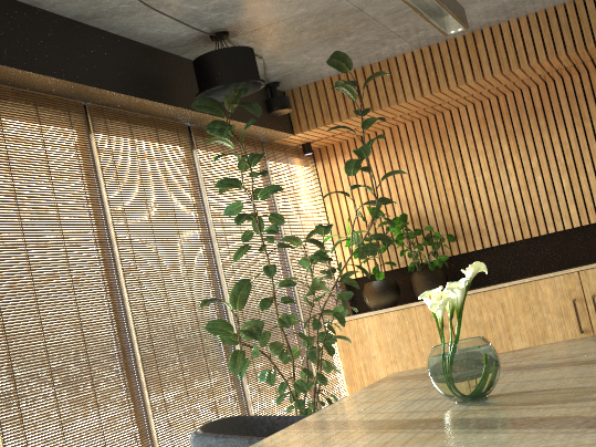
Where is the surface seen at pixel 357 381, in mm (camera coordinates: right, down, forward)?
(584, 1544, 9609)

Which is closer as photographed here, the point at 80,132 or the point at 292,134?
the point at 80,132

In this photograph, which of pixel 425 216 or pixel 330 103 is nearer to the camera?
pixel 330 103

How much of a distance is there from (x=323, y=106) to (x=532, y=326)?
2795 millimetres

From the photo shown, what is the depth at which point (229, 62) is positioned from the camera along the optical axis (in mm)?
6826

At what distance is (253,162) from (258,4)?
3.96 ft

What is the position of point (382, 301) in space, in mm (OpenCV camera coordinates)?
(826, 768, 9668)

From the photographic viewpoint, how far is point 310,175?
33.5 feet

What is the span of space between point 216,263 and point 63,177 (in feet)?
6.37

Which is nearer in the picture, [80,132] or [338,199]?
[80,132]

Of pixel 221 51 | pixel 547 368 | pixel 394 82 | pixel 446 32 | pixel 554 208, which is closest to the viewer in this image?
pixel 547 368

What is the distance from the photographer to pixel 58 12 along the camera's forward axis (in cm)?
589

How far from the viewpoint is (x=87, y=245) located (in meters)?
6.05

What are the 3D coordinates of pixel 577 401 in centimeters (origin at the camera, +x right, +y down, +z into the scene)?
(95, 60, 336)

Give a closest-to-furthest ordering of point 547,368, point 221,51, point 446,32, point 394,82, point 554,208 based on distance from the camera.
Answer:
point 547,368, point 446,32, point 221,51, point 394,82, point 554,208

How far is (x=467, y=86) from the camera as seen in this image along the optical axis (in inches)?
348

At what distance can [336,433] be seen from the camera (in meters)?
3.89

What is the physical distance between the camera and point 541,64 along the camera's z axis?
28.8 feet

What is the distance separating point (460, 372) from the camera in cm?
387

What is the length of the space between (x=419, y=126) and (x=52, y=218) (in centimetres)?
511

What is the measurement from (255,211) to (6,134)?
8.32ft

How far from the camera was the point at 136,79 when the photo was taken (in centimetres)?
664

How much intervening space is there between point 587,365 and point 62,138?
3.46 m
